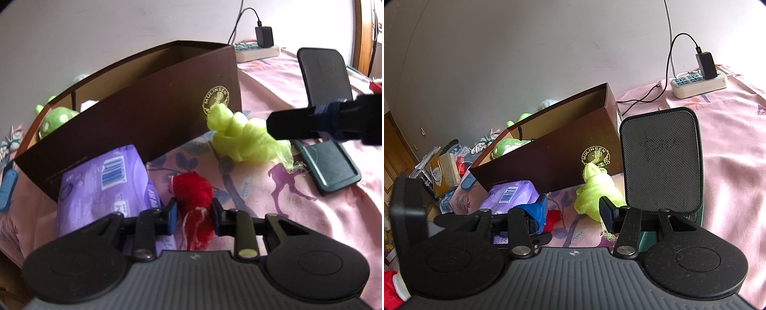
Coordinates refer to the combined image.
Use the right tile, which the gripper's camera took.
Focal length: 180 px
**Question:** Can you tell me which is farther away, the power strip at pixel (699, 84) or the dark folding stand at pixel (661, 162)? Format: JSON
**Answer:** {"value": "power strip"}

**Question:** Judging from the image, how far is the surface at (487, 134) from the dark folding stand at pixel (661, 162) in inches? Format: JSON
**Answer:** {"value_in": 42.7}

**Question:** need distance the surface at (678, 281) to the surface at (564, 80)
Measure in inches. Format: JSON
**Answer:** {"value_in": 29.5}

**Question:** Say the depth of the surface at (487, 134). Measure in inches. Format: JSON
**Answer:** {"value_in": 40.0}

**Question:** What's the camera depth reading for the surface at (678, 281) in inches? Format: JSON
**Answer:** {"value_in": 1.4}

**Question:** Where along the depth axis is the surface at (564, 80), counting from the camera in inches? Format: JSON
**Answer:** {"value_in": 27.4}

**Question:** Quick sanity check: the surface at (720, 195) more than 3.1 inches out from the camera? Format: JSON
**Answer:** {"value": true}

